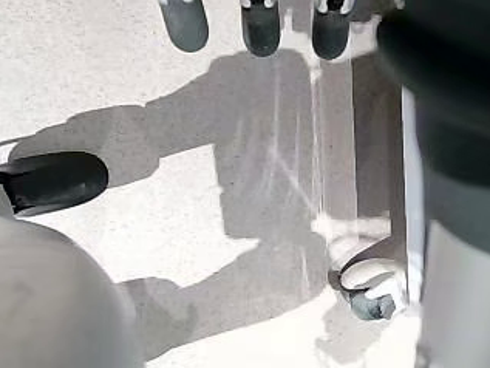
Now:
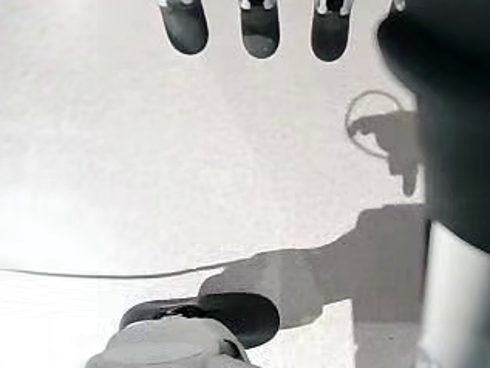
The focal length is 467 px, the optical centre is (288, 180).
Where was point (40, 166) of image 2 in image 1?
out of view
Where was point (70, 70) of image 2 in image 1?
out of view
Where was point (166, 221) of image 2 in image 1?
out of view
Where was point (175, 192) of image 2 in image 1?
out of view
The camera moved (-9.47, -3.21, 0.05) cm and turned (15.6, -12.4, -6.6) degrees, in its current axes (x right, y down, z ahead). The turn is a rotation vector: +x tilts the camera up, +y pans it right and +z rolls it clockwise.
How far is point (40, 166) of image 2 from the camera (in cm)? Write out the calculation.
Same point in image 1: out of view, so can't triangulate
Depth ≈ 60.7 cm
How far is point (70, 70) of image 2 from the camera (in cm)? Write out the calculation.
Same point in image 1: out of view, so can't triangulate
Depth ≈ 64.1 cm
